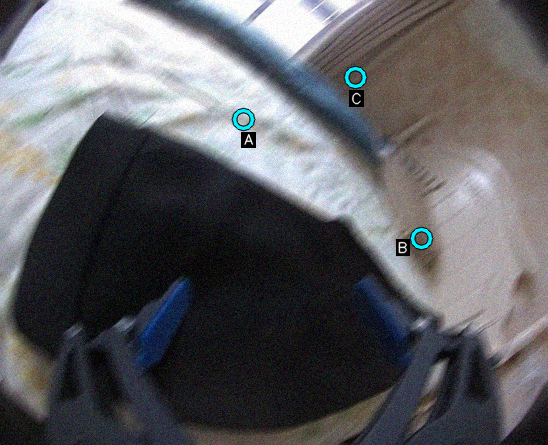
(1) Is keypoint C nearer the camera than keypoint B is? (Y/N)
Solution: N
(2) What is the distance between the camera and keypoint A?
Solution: Maybe 28.7 centimeters.
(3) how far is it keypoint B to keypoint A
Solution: approx 73.9 centimeters
